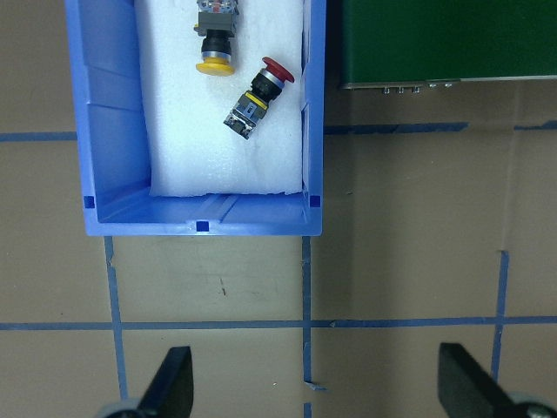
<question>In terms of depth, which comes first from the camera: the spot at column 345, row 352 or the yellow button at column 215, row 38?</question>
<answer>The yellow button at column 215, row 38.</answer>
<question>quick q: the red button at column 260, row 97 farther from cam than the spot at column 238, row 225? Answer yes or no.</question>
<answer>Yes.</answer>
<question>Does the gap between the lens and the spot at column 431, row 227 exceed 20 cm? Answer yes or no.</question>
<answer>Yes.</answer>
